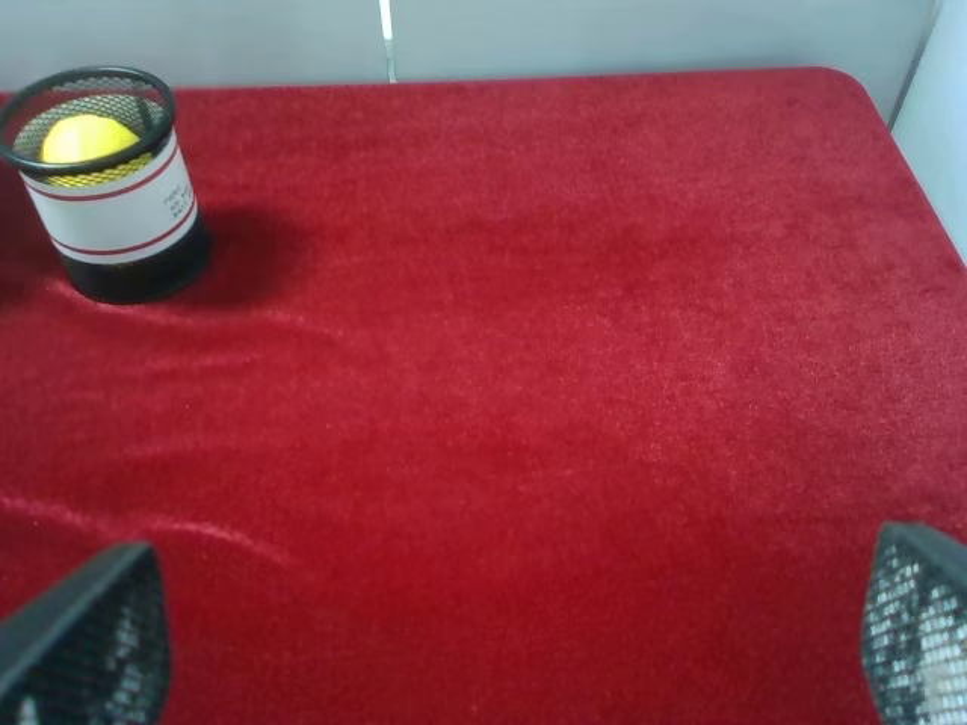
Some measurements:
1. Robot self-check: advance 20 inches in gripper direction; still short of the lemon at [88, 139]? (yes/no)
no
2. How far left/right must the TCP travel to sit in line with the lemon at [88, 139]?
Probably 7.9 inches left.
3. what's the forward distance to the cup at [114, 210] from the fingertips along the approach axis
14.0 inches in the pointing direction.
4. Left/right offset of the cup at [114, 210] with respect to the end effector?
Should be 7.3 inches left.
